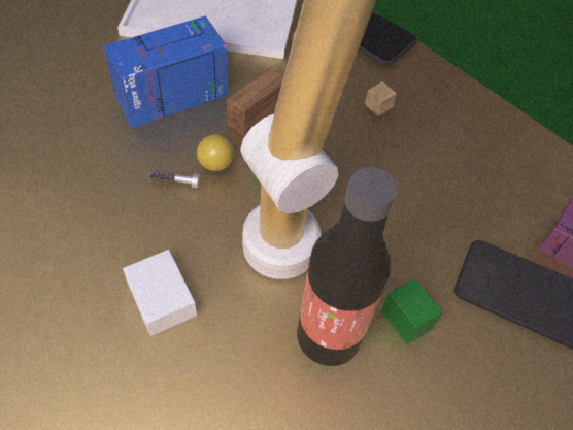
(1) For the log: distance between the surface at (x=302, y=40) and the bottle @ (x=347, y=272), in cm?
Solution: 16.2 cm
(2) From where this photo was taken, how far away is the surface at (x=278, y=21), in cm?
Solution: 81.8 cm
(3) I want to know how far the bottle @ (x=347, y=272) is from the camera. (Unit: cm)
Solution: 42.8 cm
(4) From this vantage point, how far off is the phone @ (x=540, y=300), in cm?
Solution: 59.7 cm
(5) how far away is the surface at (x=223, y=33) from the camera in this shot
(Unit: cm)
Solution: 79.8 cm
